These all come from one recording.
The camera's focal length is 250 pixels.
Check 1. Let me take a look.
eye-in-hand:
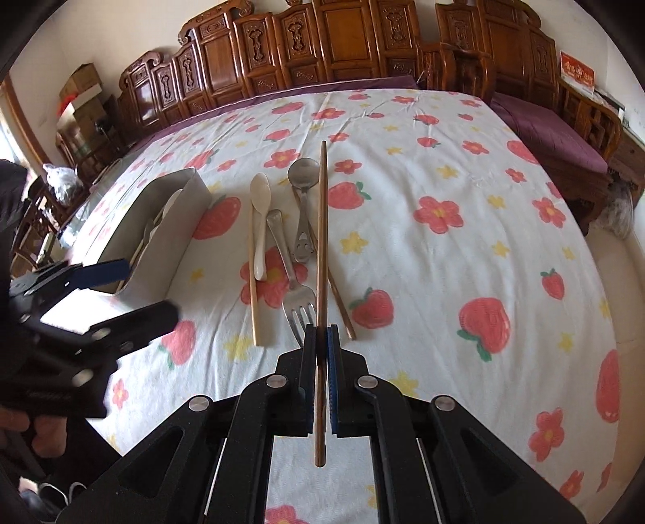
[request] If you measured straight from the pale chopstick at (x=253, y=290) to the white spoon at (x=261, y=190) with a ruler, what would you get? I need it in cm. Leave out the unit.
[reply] 13.2
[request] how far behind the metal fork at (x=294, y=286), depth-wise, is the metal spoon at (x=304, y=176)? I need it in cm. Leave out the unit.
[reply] 8.0
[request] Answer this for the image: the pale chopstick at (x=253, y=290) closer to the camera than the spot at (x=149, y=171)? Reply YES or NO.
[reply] YES.
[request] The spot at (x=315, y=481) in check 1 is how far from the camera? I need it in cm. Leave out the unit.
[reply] 12.7
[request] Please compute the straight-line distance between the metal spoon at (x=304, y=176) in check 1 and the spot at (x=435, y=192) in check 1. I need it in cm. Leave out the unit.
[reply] 15.8
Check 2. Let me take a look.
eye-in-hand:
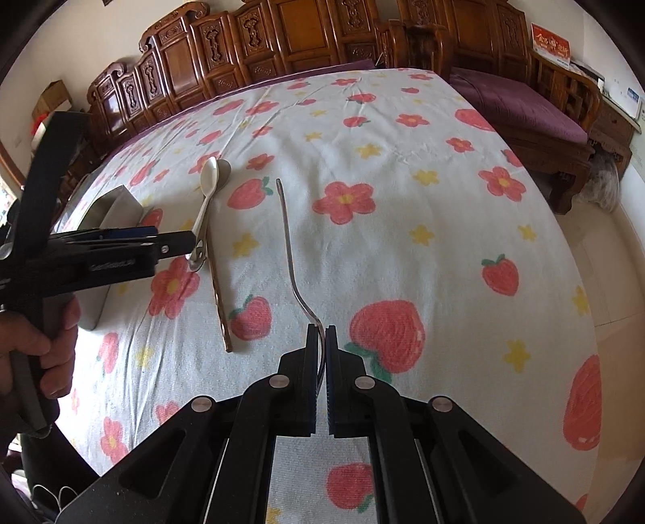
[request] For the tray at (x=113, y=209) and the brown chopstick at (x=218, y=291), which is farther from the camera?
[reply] tray
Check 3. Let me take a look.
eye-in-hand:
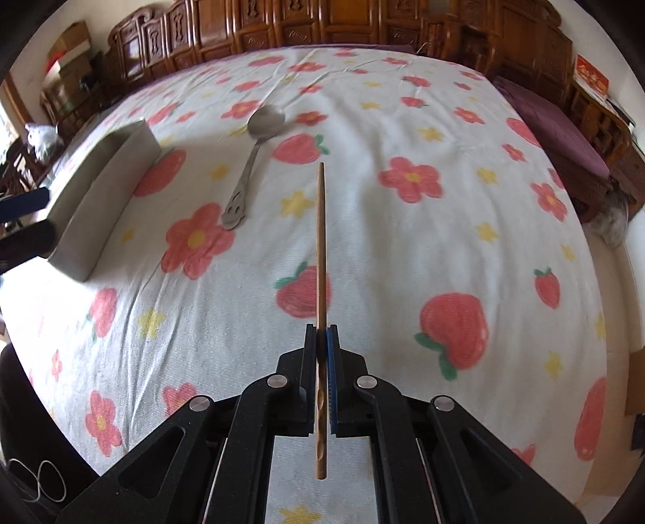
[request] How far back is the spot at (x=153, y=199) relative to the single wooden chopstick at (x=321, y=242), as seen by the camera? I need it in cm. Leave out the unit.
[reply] 5.4
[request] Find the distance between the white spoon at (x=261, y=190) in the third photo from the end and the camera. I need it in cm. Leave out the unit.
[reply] 28.3
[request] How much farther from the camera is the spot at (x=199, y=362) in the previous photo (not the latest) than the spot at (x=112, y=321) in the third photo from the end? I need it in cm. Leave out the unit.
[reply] 8.1
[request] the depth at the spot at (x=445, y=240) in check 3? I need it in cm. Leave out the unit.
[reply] 15.8
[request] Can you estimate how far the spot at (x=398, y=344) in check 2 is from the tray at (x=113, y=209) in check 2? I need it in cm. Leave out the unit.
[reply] 35.8
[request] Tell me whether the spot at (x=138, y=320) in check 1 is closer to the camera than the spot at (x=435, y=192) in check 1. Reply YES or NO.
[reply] YES.
